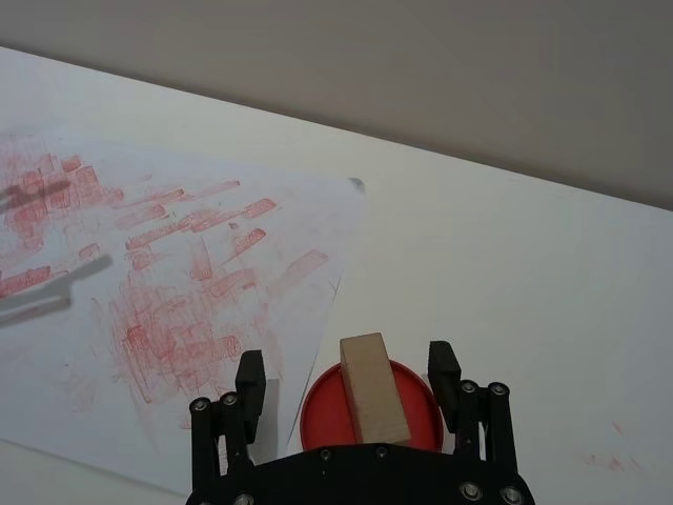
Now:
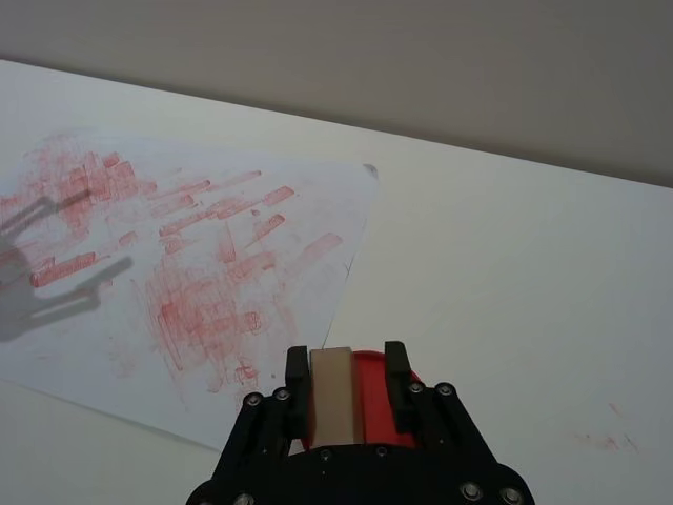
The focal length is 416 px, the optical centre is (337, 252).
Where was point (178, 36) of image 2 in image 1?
[151, 33]
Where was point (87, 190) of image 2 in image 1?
[43, 197]
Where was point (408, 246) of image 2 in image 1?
[399, 265]
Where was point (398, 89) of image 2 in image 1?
[386, 101]
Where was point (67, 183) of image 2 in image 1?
[19, 188]
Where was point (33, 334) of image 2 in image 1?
out of view
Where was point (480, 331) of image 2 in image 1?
[476, 358]
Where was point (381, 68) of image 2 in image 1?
[370, 78]
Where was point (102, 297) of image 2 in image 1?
[57, 318]
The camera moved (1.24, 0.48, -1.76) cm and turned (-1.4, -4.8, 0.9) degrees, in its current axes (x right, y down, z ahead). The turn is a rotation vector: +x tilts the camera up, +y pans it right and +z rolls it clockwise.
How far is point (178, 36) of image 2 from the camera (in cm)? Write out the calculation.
Match in image 1: (151, 33)
Lens distortion: small
Corrected for the turn = (151, 33) rotated by (1.4, 4.8, -0.9) degrees = (186, 30)
Parallax in x = 186 - 178 = 8 px, too small to triangulate
Depth ≈ 33.0 cm
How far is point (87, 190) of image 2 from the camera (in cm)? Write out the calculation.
Match in image 1: (43, 197)
Lens distortion: small
Corrected for the turn = (43, 197) rotated by (1.4, 4.8, -0.9) degrees = (91, 194)
Parallax in x = 91 - 87 = 4 px, too small to triangulate
Depth ≈ 31.2 cm
